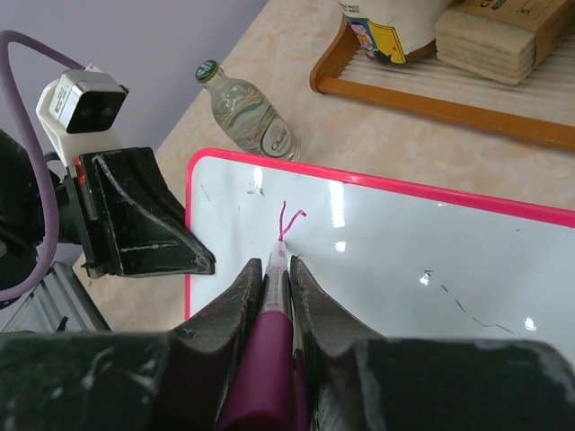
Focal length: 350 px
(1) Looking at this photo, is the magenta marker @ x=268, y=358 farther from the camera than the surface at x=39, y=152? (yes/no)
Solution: no
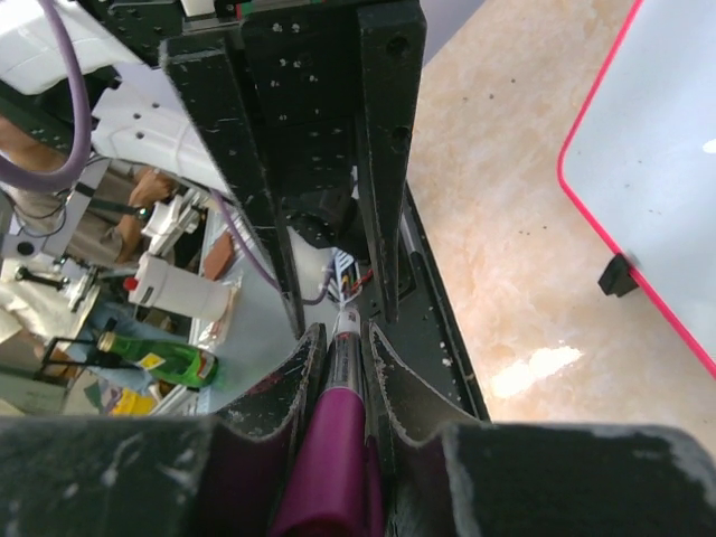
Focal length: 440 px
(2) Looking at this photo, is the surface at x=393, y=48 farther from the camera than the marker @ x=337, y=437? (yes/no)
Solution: yes
